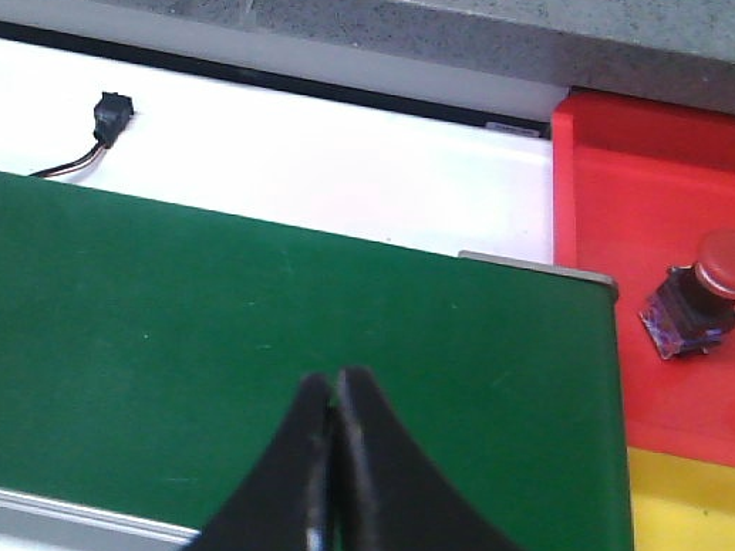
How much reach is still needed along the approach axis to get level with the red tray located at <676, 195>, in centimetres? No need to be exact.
35
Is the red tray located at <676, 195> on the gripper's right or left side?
right
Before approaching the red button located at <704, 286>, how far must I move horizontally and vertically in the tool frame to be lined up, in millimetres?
right by 186 / down by 76
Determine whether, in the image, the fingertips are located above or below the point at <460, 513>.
above
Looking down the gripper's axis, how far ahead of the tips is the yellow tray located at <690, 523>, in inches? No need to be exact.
7
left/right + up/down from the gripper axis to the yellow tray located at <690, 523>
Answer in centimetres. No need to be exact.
right by 17 / down by 18
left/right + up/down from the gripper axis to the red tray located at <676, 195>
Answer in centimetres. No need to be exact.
right by 23 / down by 7
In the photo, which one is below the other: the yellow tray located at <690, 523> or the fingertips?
the yellow tray located at <690, 523>
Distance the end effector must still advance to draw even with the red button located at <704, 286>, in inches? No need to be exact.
9
